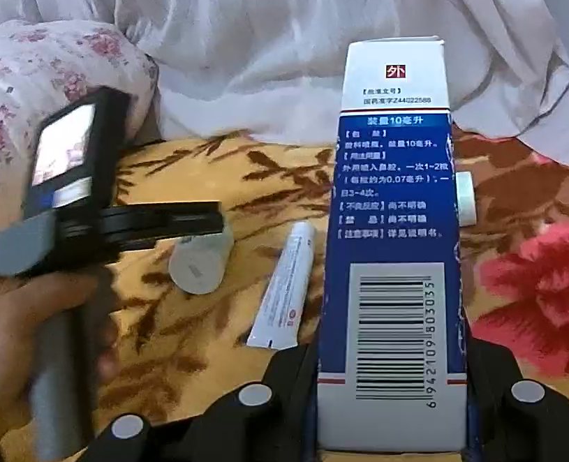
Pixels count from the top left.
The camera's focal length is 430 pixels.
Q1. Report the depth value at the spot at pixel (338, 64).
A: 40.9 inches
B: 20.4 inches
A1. B

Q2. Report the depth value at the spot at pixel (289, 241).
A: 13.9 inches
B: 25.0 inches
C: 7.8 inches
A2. A

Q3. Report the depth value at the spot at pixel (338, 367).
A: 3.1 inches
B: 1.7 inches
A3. A

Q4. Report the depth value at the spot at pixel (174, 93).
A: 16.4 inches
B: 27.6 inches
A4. B

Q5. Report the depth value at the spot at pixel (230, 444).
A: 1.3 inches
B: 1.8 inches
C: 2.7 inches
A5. C

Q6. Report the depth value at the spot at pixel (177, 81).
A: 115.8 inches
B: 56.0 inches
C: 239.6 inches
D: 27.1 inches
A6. D

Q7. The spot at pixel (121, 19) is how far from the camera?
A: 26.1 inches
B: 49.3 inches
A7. A

